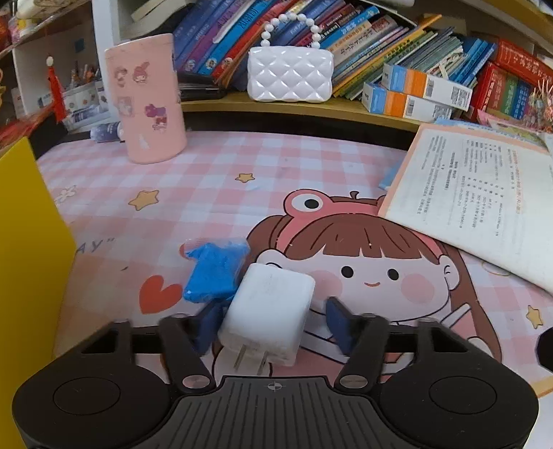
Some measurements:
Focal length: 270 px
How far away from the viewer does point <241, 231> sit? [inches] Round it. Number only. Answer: 9
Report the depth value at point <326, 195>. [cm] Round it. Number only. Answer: 27
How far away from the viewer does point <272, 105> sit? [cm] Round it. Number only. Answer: 37
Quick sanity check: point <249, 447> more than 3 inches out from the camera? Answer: nope
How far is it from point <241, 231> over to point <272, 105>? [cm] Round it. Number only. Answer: 24
